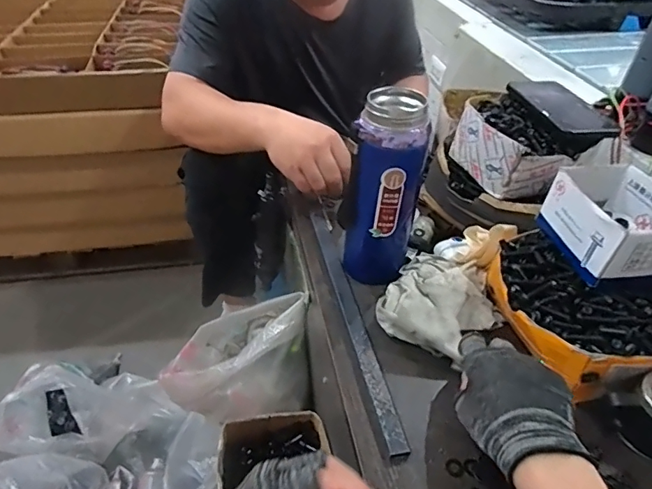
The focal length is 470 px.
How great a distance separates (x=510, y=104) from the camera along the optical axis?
669mm

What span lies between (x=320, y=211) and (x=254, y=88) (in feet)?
1.245

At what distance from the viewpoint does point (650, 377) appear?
434 millimetres

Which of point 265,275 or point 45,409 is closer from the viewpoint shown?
point 265,275

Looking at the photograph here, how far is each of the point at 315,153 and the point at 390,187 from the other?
0.183m

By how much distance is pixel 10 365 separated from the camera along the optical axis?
4.023 ft

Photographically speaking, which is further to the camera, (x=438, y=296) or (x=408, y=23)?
(x=408, y=23)

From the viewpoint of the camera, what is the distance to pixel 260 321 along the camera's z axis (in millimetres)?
759

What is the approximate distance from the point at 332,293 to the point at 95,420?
79.4cm

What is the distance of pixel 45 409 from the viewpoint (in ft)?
3.386

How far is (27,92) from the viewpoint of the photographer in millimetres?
1097

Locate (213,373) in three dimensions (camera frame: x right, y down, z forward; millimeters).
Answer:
(-176, 202, 710)

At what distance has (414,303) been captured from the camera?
0.522 m

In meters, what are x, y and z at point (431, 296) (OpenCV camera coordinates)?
(0.121, 0.060, 0.543)

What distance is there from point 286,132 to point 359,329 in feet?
0.978

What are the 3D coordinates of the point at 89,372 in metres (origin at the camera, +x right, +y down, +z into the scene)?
(-0.596, 0.322, 1.126)

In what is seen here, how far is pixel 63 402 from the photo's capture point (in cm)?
107.2

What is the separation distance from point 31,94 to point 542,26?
50.79 inches

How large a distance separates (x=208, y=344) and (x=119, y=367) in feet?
1.828

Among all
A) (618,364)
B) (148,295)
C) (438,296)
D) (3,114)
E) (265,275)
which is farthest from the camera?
(148,295)

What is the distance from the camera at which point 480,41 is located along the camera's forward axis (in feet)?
3.889

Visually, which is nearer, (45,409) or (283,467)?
(283,467)

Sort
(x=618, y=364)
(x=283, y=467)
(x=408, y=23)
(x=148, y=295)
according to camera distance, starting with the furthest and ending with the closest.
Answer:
(x=148, y=295) > (x=408, y=23) > (x=618, y=364) > (x=283, y=467)
